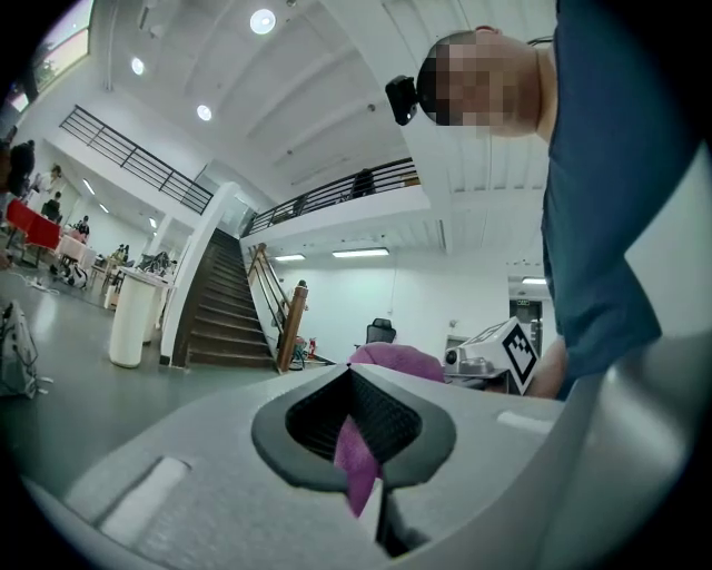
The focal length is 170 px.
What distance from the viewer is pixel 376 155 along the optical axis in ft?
14.416

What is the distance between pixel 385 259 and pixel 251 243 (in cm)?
357.3

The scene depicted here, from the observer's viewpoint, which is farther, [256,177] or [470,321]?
[256,177]

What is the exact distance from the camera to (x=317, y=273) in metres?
4.235

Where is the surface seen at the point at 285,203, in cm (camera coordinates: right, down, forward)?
(-181.4, -215.9, 411.7)

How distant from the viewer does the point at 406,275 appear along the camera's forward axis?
9.822 ft

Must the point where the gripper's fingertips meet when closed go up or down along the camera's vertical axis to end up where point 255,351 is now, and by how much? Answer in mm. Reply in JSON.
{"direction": "down", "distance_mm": 930}

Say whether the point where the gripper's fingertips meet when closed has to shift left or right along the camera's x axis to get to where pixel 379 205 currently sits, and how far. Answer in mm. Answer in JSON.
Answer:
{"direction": "right", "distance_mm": 371}

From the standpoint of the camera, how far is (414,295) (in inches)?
109.88

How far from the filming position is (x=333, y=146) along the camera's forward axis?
4.390 meters

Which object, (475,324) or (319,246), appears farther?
(319,246)

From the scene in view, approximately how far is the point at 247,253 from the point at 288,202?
1.927 meters

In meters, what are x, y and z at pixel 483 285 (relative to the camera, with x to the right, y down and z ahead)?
(2.047, 0.041, 2.246)

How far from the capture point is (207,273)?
1371 mm

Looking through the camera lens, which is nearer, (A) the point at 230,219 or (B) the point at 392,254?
(B) the point at 392,254

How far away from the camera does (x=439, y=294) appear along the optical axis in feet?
8.420

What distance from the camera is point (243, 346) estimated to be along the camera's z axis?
1998mm

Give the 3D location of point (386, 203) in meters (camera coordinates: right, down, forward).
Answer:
(0.463, -1.091, 2.143)

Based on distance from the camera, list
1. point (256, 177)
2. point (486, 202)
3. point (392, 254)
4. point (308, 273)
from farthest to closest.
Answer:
point (256, 177) → point (308, 273) → point (392, 254) → point (486, 202)

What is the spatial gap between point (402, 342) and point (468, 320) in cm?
110.3

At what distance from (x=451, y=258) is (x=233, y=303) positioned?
385.4 cm

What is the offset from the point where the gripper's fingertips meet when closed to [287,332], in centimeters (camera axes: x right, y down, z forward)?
(-93.5, 65.2, 215.0)

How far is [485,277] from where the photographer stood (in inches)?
89.21

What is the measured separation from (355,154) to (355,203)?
3.477 m

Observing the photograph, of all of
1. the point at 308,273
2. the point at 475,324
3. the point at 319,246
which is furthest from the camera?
the point at 308,273

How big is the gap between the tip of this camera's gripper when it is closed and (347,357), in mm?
3234

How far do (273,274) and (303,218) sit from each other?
124.3 centimetres
